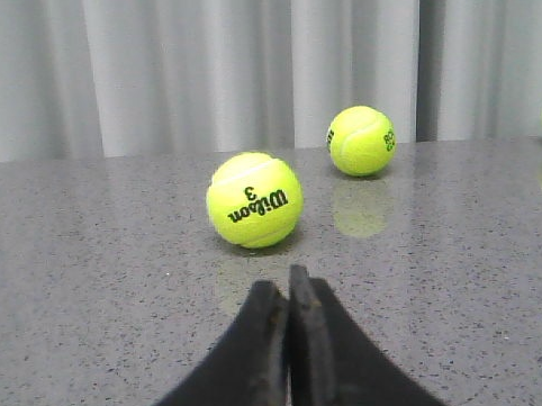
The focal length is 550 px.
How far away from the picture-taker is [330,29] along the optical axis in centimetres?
63.3

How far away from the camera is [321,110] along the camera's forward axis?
66.0 centimetres

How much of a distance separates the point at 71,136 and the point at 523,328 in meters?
0.566

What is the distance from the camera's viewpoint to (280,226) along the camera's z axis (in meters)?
0.376

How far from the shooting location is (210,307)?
0.325 metres

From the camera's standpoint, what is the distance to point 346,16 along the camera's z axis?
0.638 meters

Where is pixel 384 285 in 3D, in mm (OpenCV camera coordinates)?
(69, 50, 337)

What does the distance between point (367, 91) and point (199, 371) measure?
2.041 ft

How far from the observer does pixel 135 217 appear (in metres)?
0.474

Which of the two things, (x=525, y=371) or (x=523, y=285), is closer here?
(x=525, y=371)

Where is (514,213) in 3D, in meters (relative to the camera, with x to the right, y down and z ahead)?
(0.192, 0.008, 0.431)

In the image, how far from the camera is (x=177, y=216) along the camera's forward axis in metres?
0.471

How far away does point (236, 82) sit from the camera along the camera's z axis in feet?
2.102

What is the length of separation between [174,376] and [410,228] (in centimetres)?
22.1

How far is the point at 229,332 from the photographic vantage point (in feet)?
0.316

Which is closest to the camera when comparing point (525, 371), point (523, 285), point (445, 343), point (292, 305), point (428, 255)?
point (292, 305)

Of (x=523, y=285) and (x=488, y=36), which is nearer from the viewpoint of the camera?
(x=523, y=285)

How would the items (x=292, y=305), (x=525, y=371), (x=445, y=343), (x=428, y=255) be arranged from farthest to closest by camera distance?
(x=428, y=255) > (x=445, y=343) > (x=525, y=371) > (x=292, y=305)

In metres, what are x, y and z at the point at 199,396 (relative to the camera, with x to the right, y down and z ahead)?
(-0.009, 0.025, 0.073)

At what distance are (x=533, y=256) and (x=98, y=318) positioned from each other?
27.5 centimetres

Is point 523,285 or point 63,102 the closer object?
point 523,285

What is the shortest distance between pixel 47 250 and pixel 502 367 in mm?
322

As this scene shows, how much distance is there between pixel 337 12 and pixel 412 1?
0.274 ft
